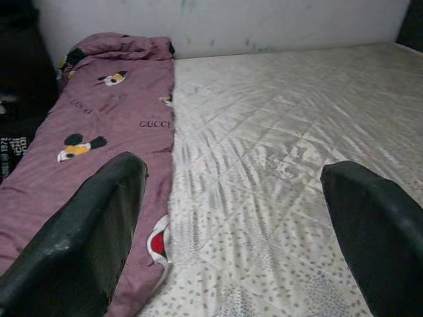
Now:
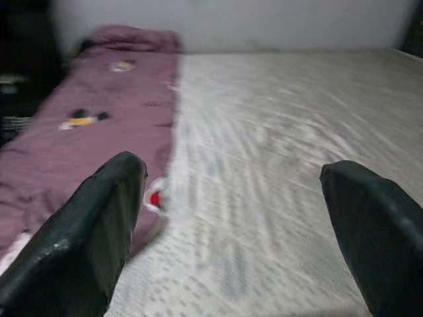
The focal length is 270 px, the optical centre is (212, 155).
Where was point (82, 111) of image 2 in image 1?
[77, 136]
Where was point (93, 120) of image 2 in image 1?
[90, 147]
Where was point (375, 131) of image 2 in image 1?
[377, 146]
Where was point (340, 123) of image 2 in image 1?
[342, 137]
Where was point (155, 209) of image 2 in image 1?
[160, 258]
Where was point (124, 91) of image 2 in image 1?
[119, 110]
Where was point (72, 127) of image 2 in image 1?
[68, 156]
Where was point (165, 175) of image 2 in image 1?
[168, 212]
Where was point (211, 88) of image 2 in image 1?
[208, 100]
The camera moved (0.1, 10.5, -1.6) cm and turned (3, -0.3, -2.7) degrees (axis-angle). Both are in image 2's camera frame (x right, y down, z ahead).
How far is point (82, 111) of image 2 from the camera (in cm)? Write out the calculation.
In image 1: (77, 136)
Lens distortion: small
Without the rotation = (77, 136) rotated by (-3, 0.3, 2.7) degrees = (80, 144)
Disparity in y = 144 - 111 = 33 px
Pixels from centre = 144 - 155 = -11 px
Depth = (focal length × move down - pixels from centre × move ahead) / disparity = (270 × 10.5 - (-11) × (-1.6)) / 33 = (2835 - 17.6) / 33 = 2817.4 / 33 = 85.4 cm
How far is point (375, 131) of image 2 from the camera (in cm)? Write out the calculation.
In image 1: (377, 146)
Lens distortion: small
Without the rotation = (377, 146) rotated by (-3, 0.3, 2.7) degrees = (379, 168)
Disparity in y = 168 - 131 = 37 px
Pixels from centre = 168 - 155 = 13 px
Depth = (focal length × move down - pixels from centre × move ahead) / disparity = (270 × 10.5 - 13 × (-1.6)) / 37 = (2835 - (-20.8)) / 37 = 2855.8 / 37 = 77.2 cm
